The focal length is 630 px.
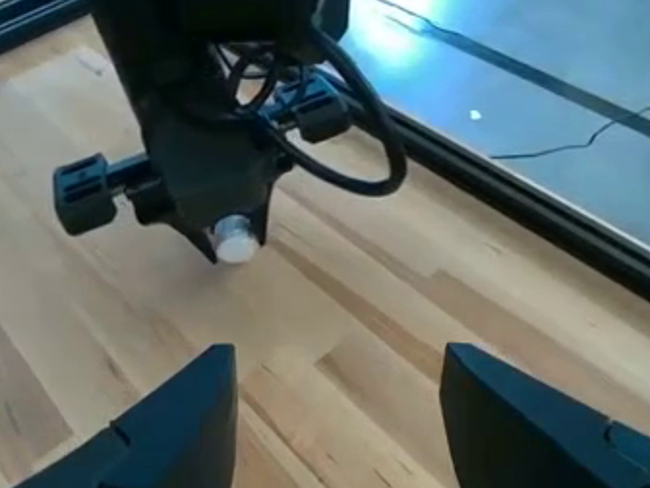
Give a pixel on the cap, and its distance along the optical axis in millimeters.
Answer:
[235,243], 386 millimeters

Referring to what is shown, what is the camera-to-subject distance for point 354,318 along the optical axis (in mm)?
409

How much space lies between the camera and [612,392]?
1.205ft

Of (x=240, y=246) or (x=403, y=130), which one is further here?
(x=403, y=130)

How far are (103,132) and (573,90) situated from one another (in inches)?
69.17

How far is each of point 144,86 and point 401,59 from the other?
1.93 m

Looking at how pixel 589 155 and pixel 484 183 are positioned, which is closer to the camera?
pixel 484 183

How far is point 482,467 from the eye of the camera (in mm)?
88

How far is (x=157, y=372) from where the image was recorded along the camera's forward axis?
387 mm

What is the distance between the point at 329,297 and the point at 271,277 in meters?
0.04

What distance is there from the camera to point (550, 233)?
442 millimetres

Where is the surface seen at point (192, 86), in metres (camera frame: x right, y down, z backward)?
(-0.069, -0.082, -0.323)

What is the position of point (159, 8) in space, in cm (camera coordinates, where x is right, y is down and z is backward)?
(-8.0, -11.3, -29.9)

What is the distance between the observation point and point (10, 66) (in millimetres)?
638

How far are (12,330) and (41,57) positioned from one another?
1.181 feet

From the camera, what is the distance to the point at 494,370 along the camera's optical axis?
0.09 m

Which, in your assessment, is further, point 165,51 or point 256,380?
point 256,380

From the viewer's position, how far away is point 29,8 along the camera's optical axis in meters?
0.71
